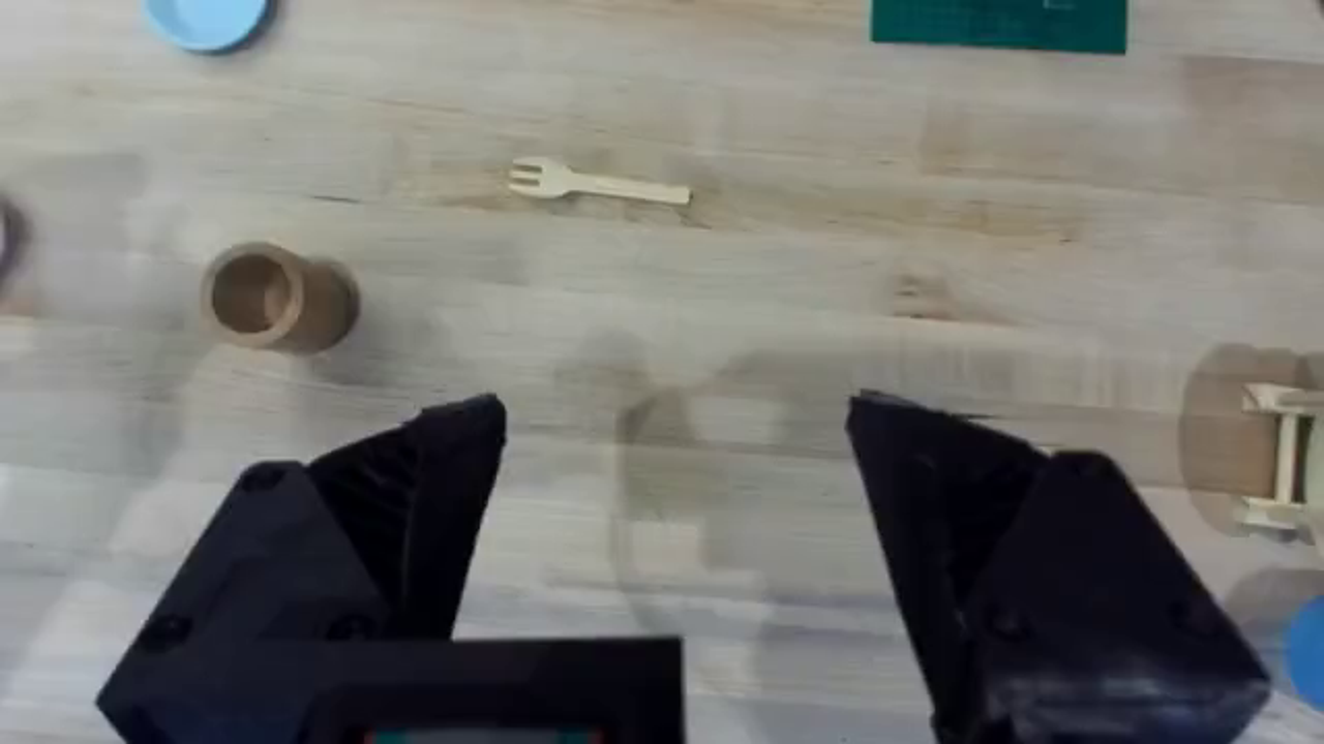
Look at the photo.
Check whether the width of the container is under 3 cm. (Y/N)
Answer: N.
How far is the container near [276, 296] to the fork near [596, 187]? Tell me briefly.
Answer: The container and the fork are 20.0 cm apart.
